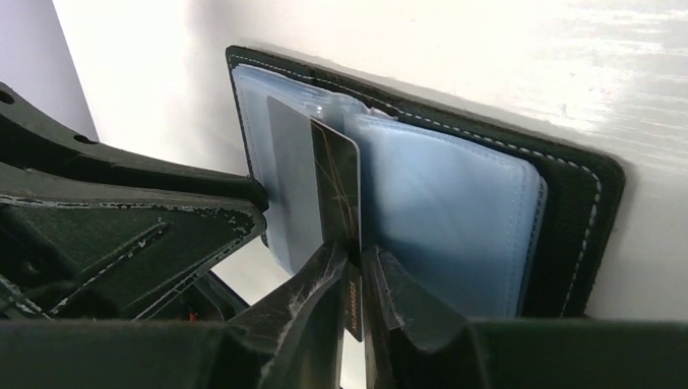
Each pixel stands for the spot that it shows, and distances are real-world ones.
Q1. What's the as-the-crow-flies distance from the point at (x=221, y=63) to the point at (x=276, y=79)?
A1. 63mm

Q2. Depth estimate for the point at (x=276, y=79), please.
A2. 168mm

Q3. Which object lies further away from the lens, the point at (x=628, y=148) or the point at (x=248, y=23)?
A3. the point at (x=248, y=23)

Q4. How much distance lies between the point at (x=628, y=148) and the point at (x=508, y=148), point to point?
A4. 24mm

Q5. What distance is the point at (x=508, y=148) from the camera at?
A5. 101mm

